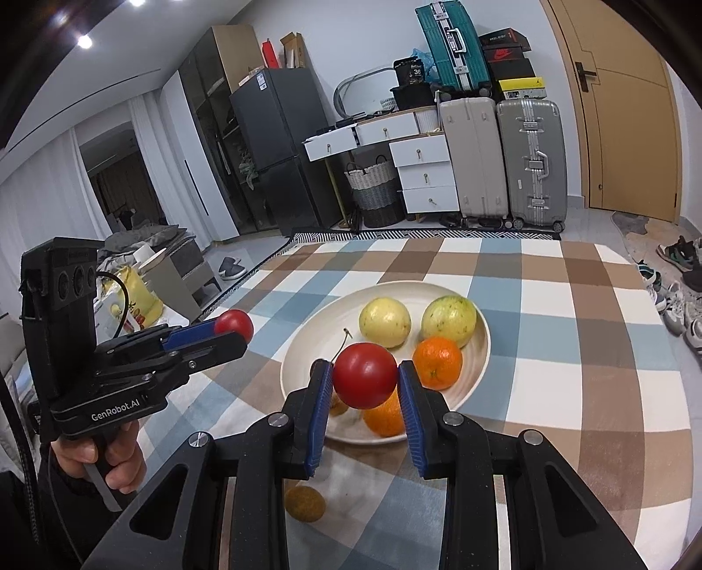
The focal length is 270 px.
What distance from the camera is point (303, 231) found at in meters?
2.343

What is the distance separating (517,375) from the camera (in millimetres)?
212

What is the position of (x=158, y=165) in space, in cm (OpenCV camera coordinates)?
(-276.0, -184.6, 245.8)

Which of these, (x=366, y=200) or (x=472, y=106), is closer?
(x=472, y=106)

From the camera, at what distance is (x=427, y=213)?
1833 mm

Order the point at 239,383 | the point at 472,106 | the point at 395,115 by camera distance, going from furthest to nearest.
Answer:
the point at 395,115, the point at 472,106, the point at 239,383

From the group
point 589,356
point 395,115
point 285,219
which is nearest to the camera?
point 589,356

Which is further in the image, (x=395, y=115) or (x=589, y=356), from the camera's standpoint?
(x=395, y=115)

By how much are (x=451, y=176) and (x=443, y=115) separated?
0.401m

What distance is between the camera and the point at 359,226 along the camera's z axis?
2113mm

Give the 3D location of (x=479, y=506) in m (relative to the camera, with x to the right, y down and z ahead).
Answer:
(0.025, 0.044, 0.042)

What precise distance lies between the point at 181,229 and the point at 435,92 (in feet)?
6.463

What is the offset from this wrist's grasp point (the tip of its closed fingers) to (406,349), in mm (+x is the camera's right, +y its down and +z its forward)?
(43, 13, 149)

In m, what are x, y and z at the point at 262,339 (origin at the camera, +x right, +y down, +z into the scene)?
(-0.150, 0.054, 0.375)

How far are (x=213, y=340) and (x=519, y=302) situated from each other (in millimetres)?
311

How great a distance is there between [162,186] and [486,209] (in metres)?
3.769

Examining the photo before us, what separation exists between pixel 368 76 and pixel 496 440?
2346mm

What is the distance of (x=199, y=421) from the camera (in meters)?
0.267

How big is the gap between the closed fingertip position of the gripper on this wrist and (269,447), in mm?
72

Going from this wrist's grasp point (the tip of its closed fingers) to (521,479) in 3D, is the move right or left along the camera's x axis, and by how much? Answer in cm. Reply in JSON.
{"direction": "right", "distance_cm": 4.2}

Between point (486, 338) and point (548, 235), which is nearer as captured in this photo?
point (486, 338)

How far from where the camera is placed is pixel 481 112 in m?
1.110

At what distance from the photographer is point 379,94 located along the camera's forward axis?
5.352ft

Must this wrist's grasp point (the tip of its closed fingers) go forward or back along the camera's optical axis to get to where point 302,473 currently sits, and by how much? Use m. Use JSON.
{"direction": "back", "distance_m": 0.066}

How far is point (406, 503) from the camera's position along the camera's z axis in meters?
0.155

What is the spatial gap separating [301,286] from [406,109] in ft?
4.884

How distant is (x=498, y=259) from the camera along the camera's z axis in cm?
37.0
